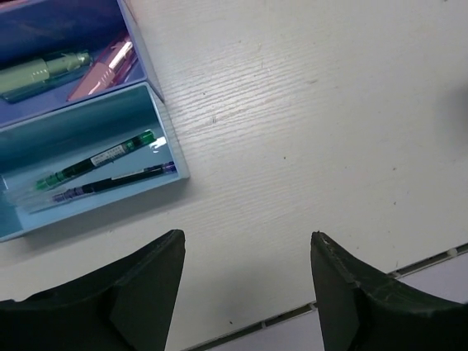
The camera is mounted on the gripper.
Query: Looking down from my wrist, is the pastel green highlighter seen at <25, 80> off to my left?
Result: Yes
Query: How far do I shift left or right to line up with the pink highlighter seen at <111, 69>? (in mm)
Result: 125 millimeters left
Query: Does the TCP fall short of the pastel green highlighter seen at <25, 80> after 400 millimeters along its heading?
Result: No
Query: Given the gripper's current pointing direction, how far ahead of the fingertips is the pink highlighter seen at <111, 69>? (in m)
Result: 0.185 meters
